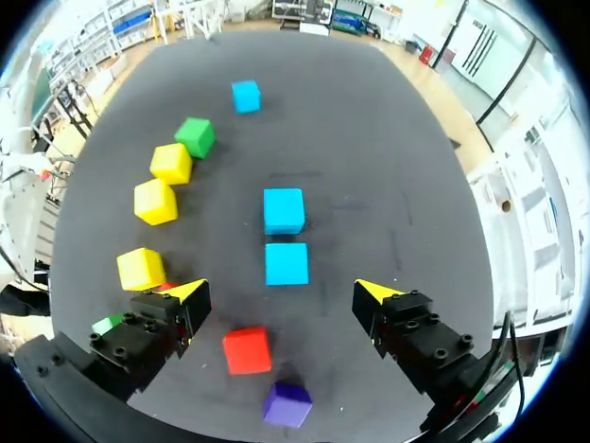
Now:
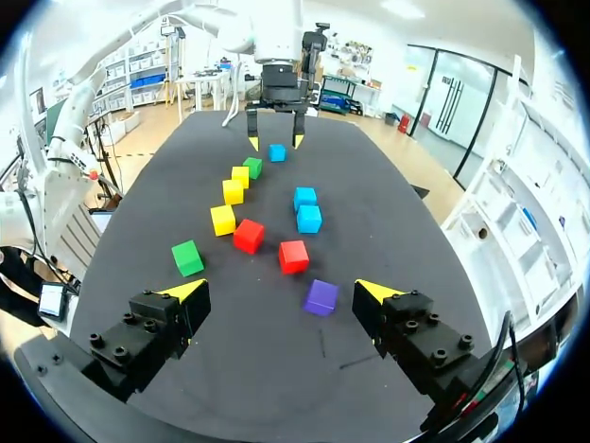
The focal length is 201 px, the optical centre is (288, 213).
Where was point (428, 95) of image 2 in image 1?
[455, 32]
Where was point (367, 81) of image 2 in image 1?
[386, 6]
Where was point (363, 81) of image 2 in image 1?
[382, 5]
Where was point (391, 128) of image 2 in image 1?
[412, 56]
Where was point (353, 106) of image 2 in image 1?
[369, 28]
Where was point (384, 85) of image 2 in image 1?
[405, 12]
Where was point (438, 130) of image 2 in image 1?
[464, 70]
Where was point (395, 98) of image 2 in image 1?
[418, 29]
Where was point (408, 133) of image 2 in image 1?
[431, 66]
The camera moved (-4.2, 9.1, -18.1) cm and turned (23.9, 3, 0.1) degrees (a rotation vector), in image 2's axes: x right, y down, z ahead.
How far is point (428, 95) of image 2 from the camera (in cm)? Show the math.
Same point in image 1: (455, 32)
Lens distortion: too large to triangulate
Estimated depth ≈ 294.9 cm
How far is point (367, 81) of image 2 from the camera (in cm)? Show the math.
Same point in image 1: (386, 6)
Lens distortion: too large to triangulate
Estimated depth ≈ 374.8 cm
